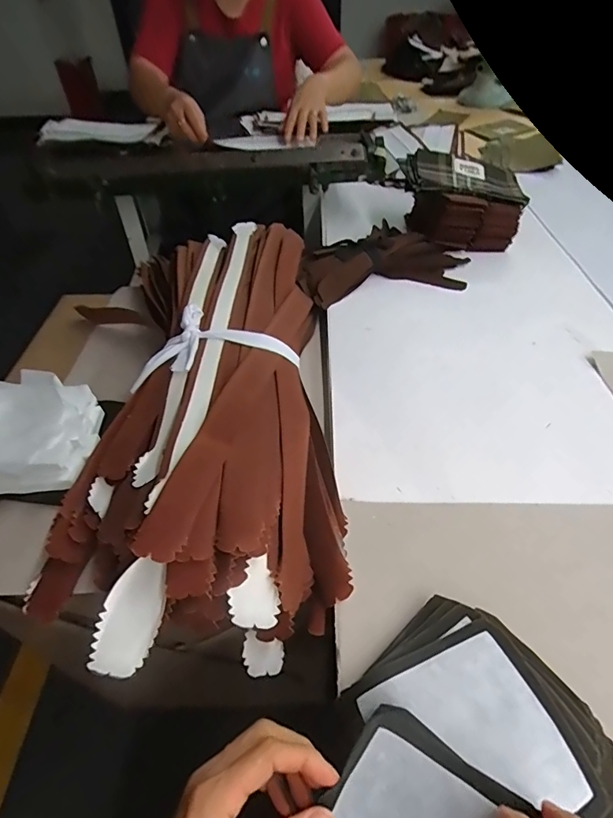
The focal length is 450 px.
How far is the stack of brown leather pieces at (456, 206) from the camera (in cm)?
82.9
